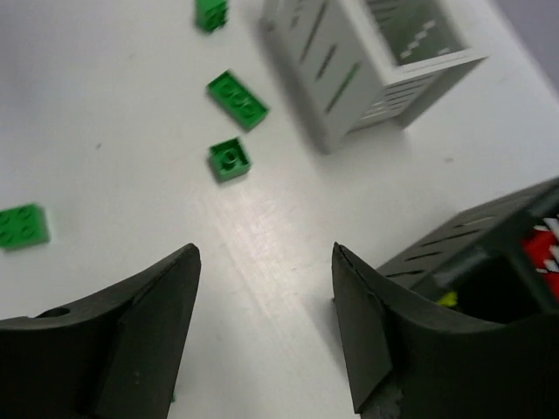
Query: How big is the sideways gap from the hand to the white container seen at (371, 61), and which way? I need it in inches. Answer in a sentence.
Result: The side-to-side move that centers the gripper on the white container seen at (371, 61) is 3.0 in to the right.
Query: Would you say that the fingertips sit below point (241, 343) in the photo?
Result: No.
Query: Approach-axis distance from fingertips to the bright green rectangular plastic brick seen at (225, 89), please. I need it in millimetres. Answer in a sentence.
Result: Ignoring sideways offset, the bright green rectangular plastic brick seen at (225, 89) is ahead of the fingertips along the approach axis by 251 mm.
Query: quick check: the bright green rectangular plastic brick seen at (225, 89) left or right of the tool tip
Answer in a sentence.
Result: From the hand's current position, the bright green rectangular plastic brick seen at (225, 89) is to the left.
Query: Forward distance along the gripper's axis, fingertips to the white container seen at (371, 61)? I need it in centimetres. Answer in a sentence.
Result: The remaining forward travel before the fingers are even with the white container seen at (371, 61) is 17.4 cm.
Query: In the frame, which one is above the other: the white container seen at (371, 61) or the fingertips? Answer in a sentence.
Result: In the frame, the white container seen at (371, 61) is above the fingertips.
